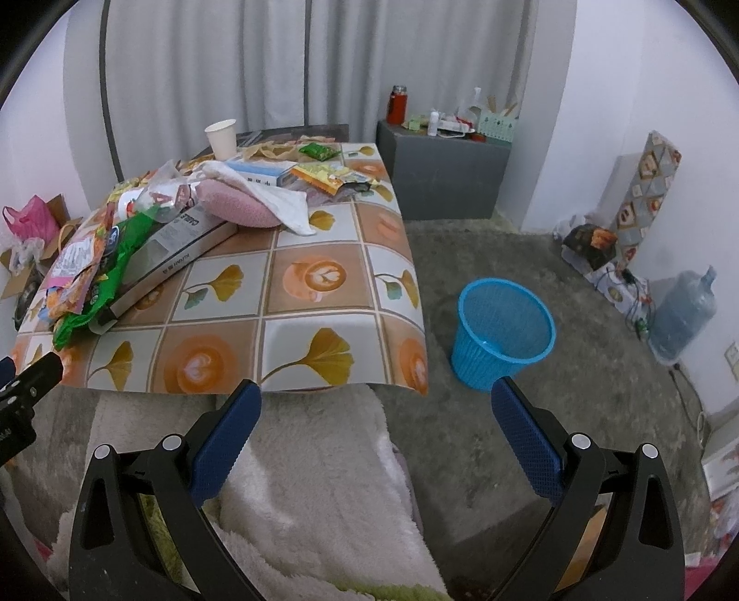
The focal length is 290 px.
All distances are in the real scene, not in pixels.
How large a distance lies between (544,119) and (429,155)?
597mm

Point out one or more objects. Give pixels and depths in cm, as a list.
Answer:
- blue bin (503,333): 72.0 cm

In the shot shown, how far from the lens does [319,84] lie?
34.15 inches

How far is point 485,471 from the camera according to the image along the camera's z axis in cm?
54.6

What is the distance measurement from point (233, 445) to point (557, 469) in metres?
0.10

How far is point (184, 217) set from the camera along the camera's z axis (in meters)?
0.29

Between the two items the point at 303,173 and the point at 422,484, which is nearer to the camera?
the point at 303,173

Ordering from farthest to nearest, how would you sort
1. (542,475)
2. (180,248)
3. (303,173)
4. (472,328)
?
(472,328)
(303,173)
(180,248)
(542,475)

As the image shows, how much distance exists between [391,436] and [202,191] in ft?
1.98

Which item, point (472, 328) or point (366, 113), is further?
point (366, 113)

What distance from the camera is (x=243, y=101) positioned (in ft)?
2.89

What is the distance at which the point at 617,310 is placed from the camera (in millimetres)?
947

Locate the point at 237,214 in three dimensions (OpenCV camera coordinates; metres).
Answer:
(-0.160, -0.102, 0.283)

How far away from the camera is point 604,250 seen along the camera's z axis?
91.5 centimetres

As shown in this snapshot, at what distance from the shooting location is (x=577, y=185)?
110.3 cm

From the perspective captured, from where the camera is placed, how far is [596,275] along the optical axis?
100.9 centimetres

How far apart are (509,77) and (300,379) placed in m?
1.69

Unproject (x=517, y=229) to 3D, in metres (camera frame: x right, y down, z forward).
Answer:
(0.723, -0.380, 1.294)
